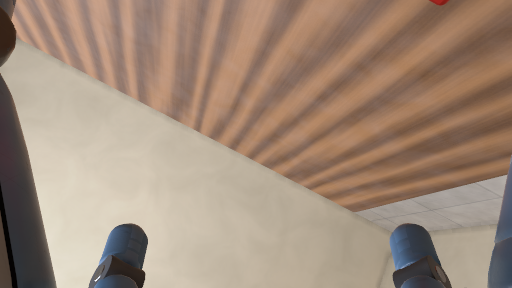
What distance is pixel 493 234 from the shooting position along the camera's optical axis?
247.7 centimetres

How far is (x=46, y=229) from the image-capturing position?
2.990m

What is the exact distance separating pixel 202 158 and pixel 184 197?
0.370m

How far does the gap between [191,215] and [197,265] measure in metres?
0.401

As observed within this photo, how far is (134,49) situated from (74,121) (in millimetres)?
2946

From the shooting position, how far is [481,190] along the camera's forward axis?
2.207 meters

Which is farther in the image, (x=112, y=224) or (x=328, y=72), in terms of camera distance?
(x=112, y=224)

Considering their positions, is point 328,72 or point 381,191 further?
point 381,191

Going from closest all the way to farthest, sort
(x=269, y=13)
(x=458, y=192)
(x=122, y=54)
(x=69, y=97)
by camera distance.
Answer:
(x=269, y=13) < (x=122, y=54) < (x=458, y=192) < (x=69, y=97)

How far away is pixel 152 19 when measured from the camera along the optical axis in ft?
1.696

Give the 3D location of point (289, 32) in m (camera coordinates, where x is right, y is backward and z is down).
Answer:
(0.036, -0.419, -0.119)

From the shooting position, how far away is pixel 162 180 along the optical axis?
10.748ft

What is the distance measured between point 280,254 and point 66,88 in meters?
2.292

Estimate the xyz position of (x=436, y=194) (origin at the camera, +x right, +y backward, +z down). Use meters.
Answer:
(1.152, -2.500, 0.322)

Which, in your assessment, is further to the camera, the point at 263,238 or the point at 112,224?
the point at 263,238

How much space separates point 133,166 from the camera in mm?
3257

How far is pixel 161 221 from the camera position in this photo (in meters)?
3.184

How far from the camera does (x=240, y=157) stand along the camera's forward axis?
3.476 m

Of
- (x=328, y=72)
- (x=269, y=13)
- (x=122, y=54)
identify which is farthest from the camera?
(x=122, y=54)

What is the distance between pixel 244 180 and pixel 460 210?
1681 millimetres

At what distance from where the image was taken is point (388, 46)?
373 mm

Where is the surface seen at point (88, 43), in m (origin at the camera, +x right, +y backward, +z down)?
(-0.290, -0.679, -0.174)

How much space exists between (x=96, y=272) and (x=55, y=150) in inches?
131.59
